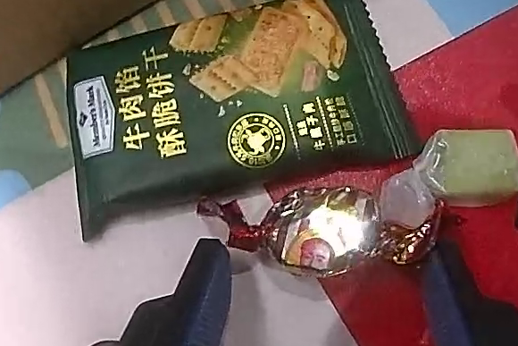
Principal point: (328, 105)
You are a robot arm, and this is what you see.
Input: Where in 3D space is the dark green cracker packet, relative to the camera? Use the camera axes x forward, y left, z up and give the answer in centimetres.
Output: (13.5, 2.3, 0.4)
